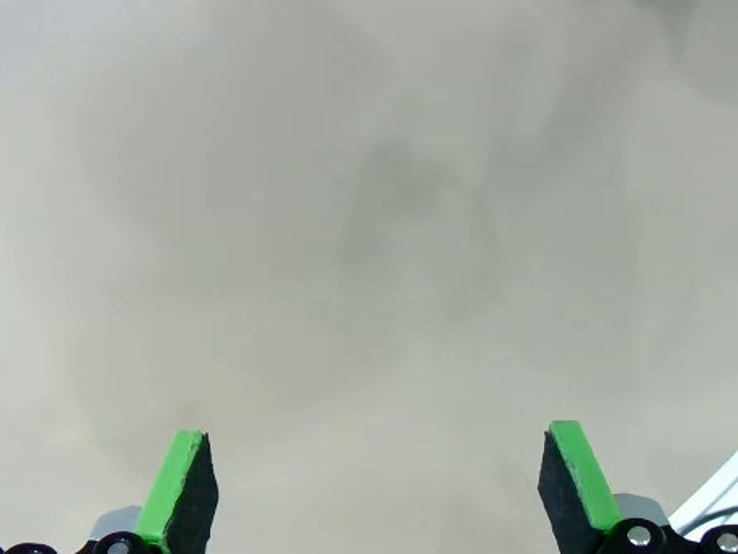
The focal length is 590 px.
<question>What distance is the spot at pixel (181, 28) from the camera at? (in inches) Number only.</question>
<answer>11.8</answer>
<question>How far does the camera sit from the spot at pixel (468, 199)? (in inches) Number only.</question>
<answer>12.0</answer>
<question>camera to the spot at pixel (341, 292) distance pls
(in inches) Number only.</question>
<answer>12.4</answer>
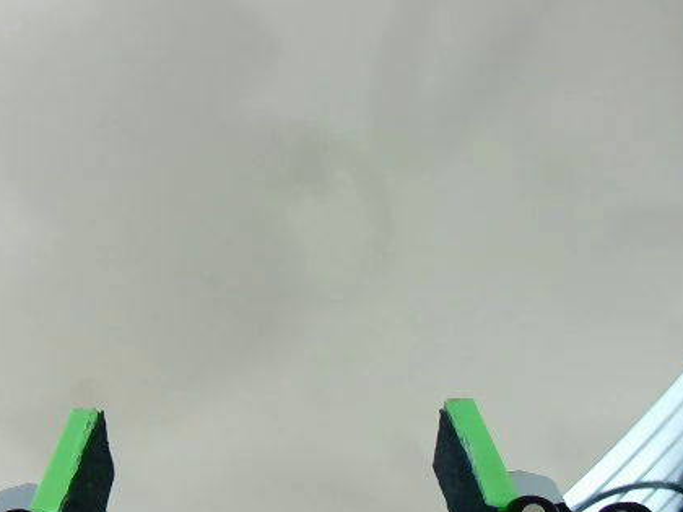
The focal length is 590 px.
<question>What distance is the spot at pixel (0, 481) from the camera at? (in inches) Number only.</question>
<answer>12.7</answer>
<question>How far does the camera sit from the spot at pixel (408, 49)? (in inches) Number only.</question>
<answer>11.8</answer>
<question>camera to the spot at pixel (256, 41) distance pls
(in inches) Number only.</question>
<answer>11.5</answer>
